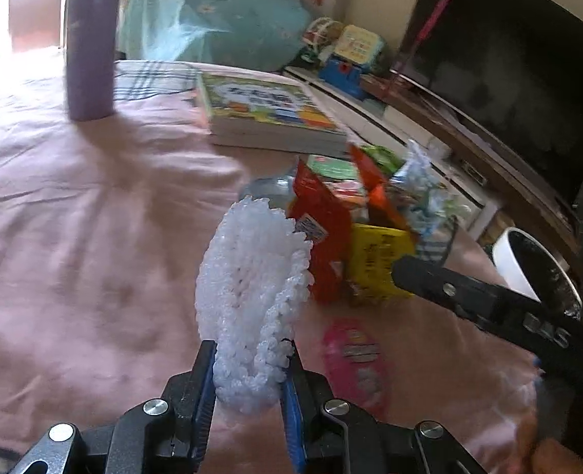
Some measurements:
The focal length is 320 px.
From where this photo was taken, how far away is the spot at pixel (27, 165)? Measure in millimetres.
207
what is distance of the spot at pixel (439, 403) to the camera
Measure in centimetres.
17.3
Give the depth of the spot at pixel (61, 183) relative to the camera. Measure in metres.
0.204
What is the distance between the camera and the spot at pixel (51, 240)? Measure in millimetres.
167
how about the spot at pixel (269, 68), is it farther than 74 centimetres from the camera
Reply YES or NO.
YES
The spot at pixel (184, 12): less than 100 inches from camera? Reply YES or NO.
YES
